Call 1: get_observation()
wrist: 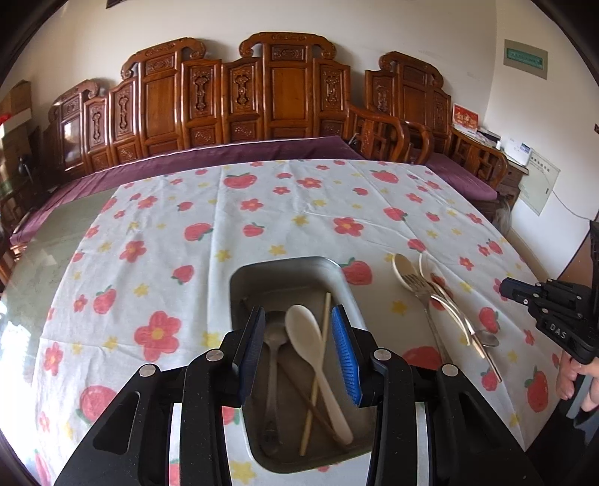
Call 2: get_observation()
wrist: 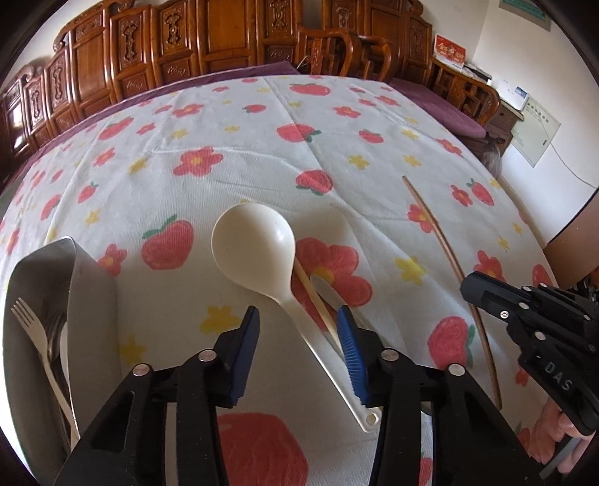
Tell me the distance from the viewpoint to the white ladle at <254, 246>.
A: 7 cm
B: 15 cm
B
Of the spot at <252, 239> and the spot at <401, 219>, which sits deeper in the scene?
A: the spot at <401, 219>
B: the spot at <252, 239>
A
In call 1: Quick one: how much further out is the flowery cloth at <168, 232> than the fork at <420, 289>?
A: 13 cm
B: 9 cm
B
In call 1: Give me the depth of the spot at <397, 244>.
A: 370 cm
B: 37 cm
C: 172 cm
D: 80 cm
B
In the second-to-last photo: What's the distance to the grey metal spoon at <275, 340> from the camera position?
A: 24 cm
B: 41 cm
A
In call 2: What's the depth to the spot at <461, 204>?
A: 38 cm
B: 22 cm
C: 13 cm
B
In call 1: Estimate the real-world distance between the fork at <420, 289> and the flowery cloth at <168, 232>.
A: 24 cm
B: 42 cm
B
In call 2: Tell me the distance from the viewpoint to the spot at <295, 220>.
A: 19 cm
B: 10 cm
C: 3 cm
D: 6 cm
A
